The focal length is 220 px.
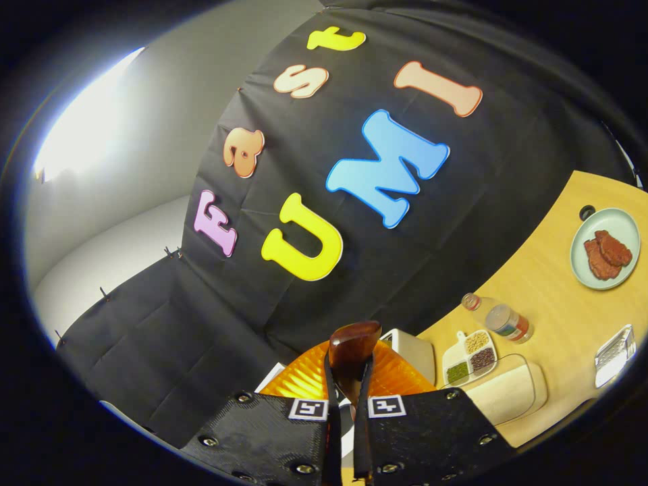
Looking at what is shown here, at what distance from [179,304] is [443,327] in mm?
1360

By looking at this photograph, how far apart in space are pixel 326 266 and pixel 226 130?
0.87 meters

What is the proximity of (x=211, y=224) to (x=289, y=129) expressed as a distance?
647mm

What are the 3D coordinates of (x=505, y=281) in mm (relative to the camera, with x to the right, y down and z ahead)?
(520, 127, 462)

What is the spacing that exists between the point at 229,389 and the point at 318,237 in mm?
1203

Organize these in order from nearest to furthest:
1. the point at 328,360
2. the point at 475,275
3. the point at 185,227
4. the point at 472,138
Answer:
1. the point at 328,360
2. the point at 472,138
3. the point at 475,275
4. the point at 185,227

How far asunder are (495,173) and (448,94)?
33.4 centimetres

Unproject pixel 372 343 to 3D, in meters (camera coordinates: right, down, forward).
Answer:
(0.024, 0.059, 0.099)

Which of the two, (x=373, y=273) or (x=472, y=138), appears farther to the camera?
(x=373, y=273)

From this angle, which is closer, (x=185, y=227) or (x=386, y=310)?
(x=386, y=310)

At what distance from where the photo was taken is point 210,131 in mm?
1723

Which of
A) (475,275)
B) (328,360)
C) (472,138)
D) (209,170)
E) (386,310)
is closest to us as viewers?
(328,360)

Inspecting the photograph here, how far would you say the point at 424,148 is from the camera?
573 millimetres

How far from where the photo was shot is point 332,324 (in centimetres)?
91.2

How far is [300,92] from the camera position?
2.200ft

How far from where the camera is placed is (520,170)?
439mm

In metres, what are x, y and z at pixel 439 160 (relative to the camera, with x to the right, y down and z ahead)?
(0.351, -0.297, 0.568)

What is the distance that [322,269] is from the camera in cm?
84.8

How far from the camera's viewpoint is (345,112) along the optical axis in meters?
0.64

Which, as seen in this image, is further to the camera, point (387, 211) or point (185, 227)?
point (185, 227)

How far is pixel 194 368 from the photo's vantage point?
36.98 inches

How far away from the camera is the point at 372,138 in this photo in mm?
633

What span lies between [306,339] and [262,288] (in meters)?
0.34
